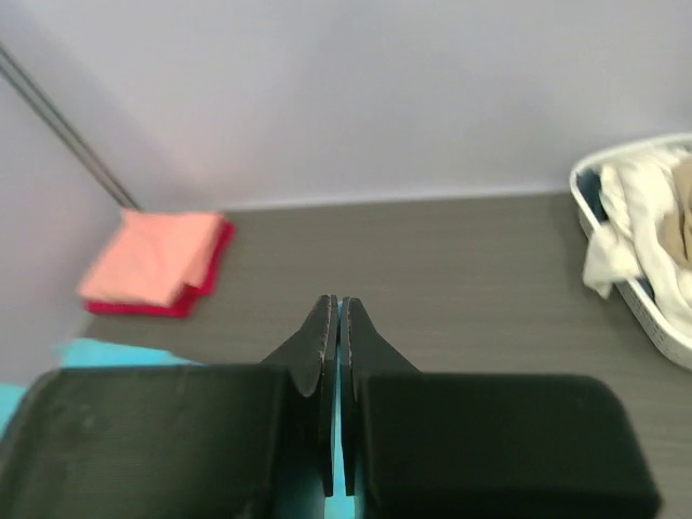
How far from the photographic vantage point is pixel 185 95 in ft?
2.418

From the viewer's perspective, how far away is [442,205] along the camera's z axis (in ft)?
2.538

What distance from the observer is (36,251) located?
803 millimetres

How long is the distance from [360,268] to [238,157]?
1.094 ft

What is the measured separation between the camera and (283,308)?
718mm

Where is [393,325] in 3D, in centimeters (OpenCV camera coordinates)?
(6.9, 10.1, 64.2)

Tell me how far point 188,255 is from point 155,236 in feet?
0.397

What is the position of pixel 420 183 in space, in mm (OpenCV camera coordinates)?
(135, -141, 790)

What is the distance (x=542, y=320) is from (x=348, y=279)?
1.001ft

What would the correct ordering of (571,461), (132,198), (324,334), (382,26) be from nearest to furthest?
(571,461)
(324,334)
(382,26)
(132,198)

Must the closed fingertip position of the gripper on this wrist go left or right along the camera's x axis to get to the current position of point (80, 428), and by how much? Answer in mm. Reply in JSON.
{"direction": "left", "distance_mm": 18}

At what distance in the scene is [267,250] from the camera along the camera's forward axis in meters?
0.817

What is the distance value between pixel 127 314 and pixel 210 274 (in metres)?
0.181

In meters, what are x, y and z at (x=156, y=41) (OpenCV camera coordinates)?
(-0.305, -0.346, 0.667)

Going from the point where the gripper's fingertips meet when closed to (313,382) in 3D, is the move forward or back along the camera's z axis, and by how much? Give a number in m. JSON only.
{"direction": "back", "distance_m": 0.073}

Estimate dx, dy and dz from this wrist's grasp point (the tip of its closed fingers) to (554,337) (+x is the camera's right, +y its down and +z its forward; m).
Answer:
(0.281, 0.088, 0.417)

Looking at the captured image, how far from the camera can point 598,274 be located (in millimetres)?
532

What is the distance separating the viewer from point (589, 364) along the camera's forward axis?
20.98 inches

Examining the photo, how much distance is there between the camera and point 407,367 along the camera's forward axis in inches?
3.52

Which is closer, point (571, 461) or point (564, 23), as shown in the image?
point (571, 461)

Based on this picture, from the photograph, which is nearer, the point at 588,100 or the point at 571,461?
the point at 571,461

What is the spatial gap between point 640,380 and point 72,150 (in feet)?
3.482

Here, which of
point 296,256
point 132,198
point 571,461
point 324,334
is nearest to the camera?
point 571,461

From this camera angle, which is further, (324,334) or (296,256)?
(296,256)

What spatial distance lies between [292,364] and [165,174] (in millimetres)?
925

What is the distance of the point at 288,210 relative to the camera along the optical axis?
0.878 meters

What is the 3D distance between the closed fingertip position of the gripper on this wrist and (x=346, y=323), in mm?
34
